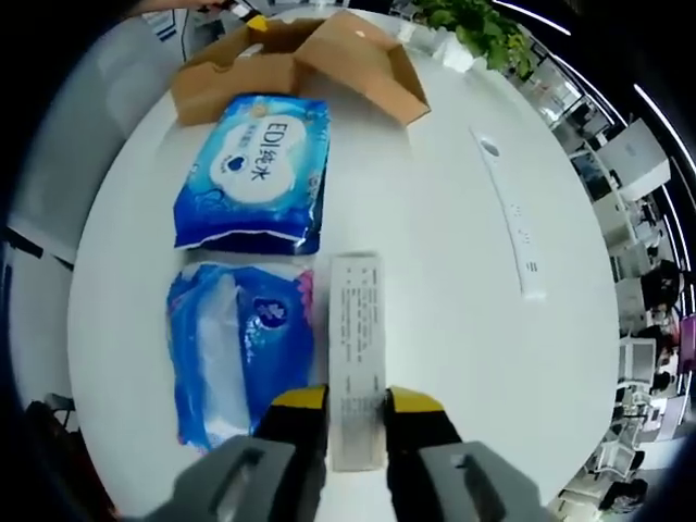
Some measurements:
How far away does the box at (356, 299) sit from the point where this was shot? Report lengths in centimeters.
around 11 centimeters
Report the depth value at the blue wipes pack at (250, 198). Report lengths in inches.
around 6 inches
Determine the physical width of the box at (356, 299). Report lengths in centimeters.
around 3 centimeters
